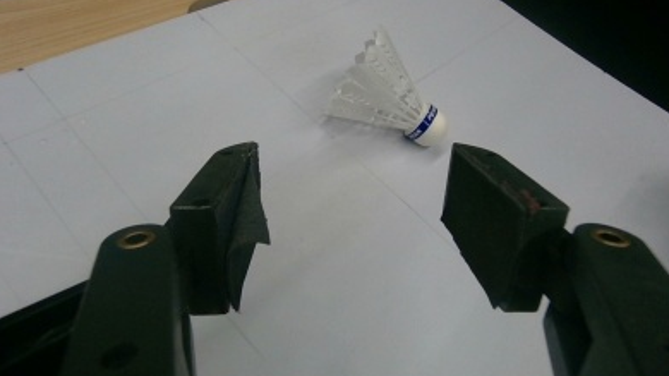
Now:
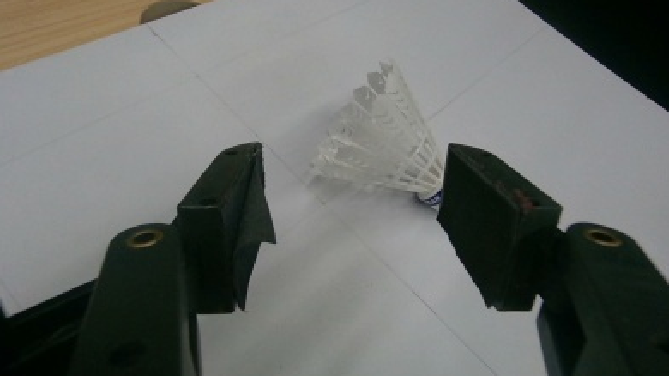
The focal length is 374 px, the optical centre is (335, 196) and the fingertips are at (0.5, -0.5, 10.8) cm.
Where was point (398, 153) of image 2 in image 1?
[390, 100]
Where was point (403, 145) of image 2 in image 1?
[393, 94]
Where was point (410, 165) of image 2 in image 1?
[399, 110]
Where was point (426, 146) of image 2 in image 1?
[410, 95]
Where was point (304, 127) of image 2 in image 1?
[317, 85]
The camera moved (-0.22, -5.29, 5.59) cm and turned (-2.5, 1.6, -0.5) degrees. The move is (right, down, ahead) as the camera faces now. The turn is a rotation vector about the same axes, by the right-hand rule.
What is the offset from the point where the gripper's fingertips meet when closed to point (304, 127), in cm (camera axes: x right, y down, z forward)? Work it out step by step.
In image 1: (317, 85)
Lens distortion: small
Corrected for the turn = (317, 85) rotated by (2.5, -1.6, 0.5) degrees = (307, 67)
Parallax in y = 67 - 127 = -60 px
Pixels from centre = 67 - 196 = -129 px
Depth = (focal length * move down - pixels from centre * move ahead) / parallax = (374 * (-5.29) - (-129) * 5.59) / (-60) = (-1978.46 - (-721.11)) / (-60) = -1257.35 / (-60) = 21.0 cm
Right of the camera = (x - centre x) * depth / focal length = (304 - 335) * 21.0 / 374 = -1.7 cm
Down from the camera = (y - centre y) * depth / focal length = (127 - 196) * 21.0 / 374 = -3.9 cm
Offset = (right, down, depth) - fingertips = (-1.7, -3.9, 21.0) - (0.5, -0.5, 10.8) = (-2.2, -3.4, 10.2) cm
Between the fingers? no
